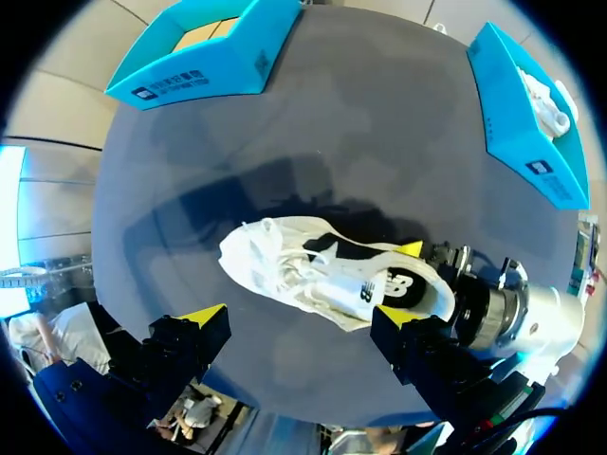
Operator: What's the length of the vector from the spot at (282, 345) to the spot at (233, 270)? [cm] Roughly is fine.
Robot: 16cm
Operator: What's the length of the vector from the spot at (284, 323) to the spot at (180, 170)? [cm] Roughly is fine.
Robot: 32cm
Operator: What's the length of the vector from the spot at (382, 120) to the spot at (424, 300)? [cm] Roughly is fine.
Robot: 26cm
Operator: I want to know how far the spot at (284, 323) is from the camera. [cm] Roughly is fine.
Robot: 30cm
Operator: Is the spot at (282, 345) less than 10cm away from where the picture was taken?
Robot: nope
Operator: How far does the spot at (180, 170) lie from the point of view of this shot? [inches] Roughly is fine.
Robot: 12in
